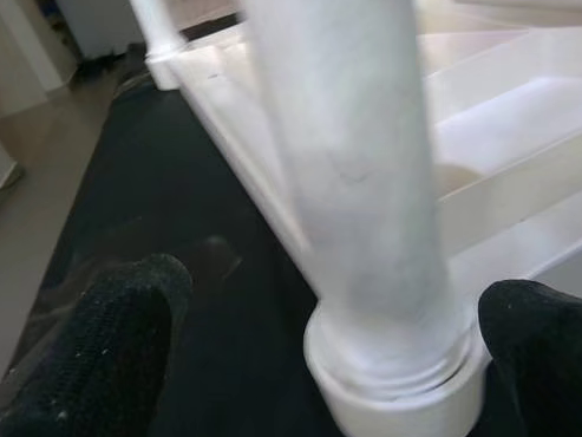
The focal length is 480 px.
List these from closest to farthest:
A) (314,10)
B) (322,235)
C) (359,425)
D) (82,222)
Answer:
(314,10) → (322,235) → (359,425) → (82,222)

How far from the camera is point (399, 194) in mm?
105

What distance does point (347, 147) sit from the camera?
9.9cm

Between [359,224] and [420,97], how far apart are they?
1.18 inches

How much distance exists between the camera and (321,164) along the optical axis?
103mm

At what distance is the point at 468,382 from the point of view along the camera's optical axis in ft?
0.454

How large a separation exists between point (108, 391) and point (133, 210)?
0.295m

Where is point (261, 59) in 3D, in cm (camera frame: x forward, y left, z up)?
(9.8, 0.6, 3.2)

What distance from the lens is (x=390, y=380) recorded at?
136 millimetres

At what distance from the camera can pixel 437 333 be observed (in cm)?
13.2

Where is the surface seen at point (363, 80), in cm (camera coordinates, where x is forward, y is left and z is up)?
(9.3, -1.4, 2.6)

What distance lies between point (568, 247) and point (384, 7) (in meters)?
0.125

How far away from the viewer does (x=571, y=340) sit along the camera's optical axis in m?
0.073

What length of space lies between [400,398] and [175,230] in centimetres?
20.8

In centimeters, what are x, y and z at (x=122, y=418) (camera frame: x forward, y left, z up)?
(7.0, 2.4, -2.8)

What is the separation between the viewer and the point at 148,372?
0.079m

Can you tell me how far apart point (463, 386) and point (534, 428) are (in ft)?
0.190

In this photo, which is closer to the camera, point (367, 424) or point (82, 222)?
point (367, 424)

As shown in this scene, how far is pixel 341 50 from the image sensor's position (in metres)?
0.090

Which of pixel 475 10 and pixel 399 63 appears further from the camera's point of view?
pixel 475 10

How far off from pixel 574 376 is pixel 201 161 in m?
0.341

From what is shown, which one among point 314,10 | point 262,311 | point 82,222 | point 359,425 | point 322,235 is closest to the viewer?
point 314,10

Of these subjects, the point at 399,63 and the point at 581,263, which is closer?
the point at 399,63
